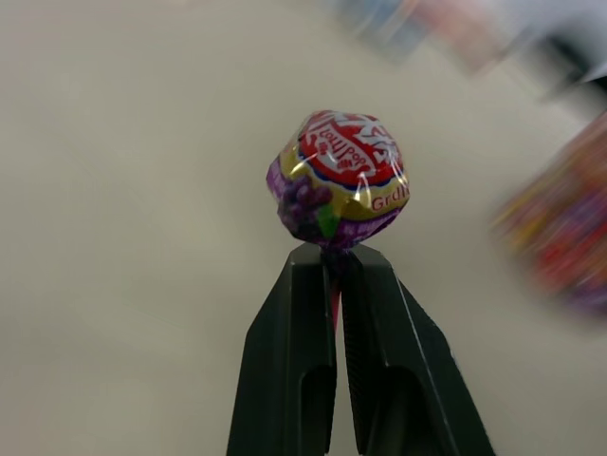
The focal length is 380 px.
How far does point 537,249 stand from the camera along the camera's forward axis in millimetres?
271

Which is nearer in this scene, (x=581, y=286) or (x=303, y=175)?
(x=303, y=175)

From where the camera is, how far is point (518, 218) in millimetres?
290

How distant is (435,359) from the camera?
0.062 m

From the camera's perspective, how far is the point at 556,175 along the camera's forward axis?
275 millimetres

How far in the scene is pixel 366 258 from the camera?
8.3 centimetres

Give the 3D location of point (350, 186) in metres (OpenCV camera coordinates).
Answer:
(0.010, -0.009, 0.074)

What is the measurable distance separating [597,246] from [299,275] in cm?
25.2

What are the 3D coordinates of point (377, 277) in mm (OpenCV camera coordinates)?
(16, 10, 78)

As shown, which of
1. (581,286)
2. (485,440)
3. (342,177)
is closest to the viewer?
(485,440)

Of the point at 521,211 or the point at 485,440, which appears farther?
the point at 521,211

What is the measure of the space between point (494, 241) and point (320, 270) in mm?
289

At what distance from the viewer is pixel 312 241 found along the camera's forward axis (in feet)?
0.261

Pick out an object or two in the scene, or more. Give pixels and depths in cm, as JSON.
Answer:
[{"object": "purple lollipop", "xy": [340, 179], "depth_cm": 7.5}]

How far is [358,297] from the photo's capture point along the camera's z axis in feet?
0.246

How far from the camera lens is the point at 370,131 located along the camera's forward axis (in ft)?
0.275

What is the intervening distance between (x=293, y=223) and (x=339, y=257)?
0.049 ft

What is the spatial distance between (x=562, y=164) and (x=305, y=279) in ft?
0.929
